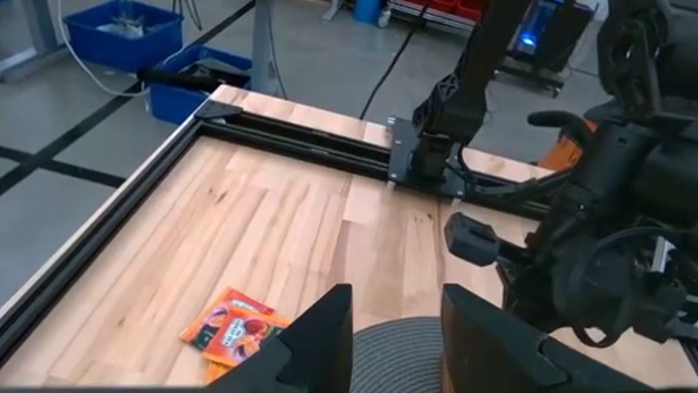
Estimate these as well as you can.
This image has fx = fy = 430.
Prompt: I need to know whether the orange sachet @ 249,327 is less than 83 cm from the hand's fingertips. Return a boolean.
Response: True

